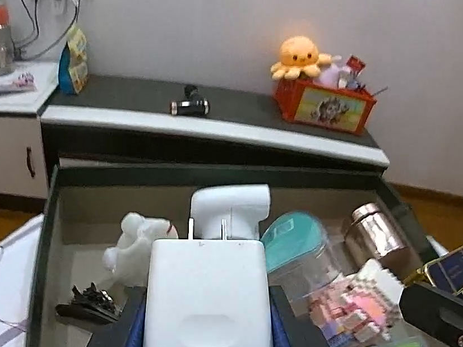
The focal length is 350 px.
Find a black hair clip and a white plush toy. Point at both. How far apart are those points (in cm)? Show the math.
Black hair clip: at (89, 304), depth ~ 19.9 cm
White plush toy: at (131, 245), depth ~ 19.5 cm
Offset in the image plane ~ 4.8 cm
Depth offset = 19.9 - 19.5 = 0.4 cm
Distance = sqrt(offset in the image plane**2 + depth offset**2) = sqrt(4.8**2 + 0.4**2) = 4.8 cm
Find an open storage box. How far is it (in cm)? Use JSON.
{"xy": [44, 242], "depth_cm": 18.4}
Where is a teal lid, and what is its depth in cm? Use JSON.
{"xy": [293, 239], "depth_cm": 21.7}
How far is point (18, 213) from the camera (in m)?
1.183
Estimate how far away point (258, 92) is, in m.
1.314
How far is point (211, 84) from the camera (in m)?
1.286
